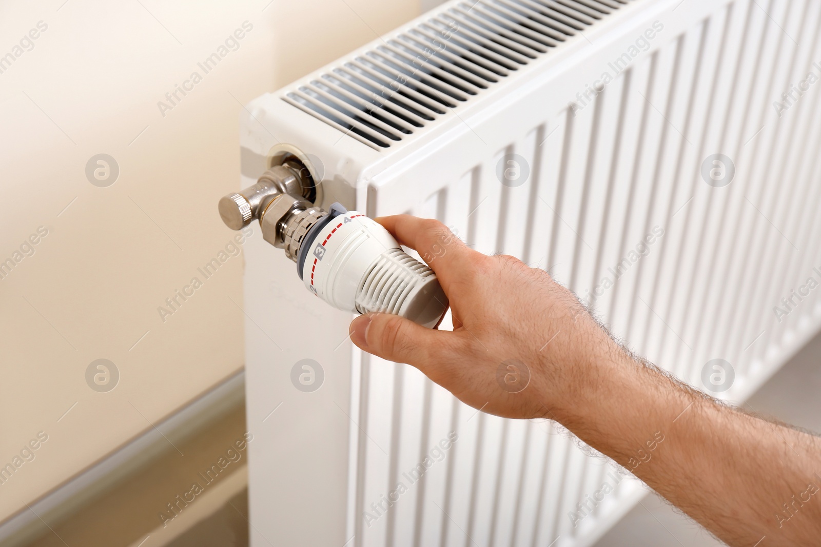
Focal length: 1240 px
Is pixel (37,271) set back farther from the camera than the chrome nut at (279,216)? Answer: Yes.
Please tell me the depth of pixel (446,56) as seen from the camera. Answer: 0.756 meters.
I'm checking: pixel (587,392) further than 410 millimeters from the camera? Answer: Yes.
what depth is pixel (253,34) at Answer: 0.828 meters.
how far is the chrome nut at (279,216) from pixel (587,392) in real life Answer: 0.188 meters.
